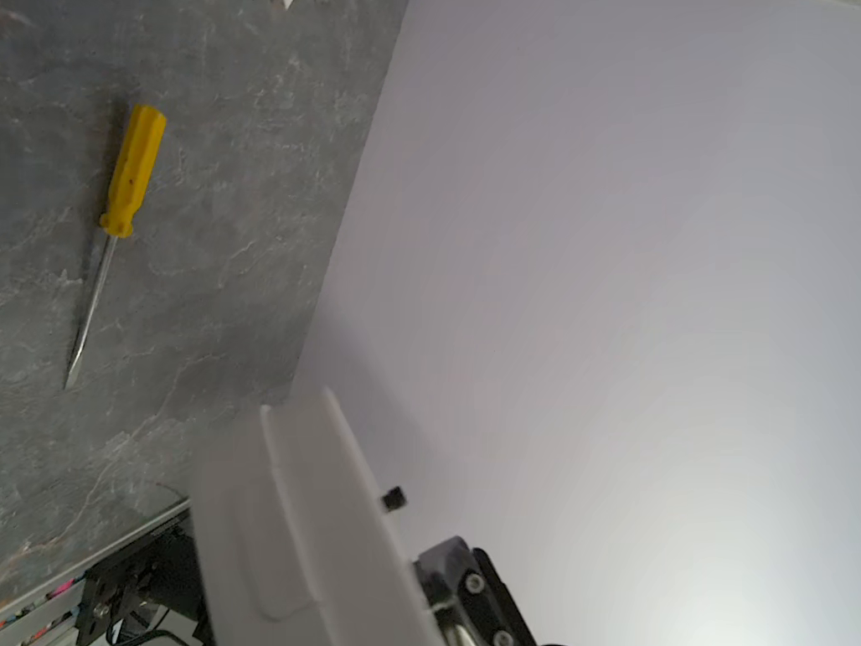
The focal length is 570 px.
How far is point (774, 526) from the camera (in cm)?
71.4
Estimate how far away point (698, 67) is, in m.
0.677
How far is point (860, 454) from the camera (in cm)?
69.1
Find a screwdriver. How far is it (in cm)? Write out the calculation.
Pixel: (146, 124)
Endpoints: (68, 389), (152, 107)
Size in the image = √((152 − 68)² + (389 − 107)²) = 294 px
Actual size ≈ 16.0 cm
Distance = focal length × actual size ÷ size in the image = 570 × 16.0 ÷ 294 = 31.0 cm
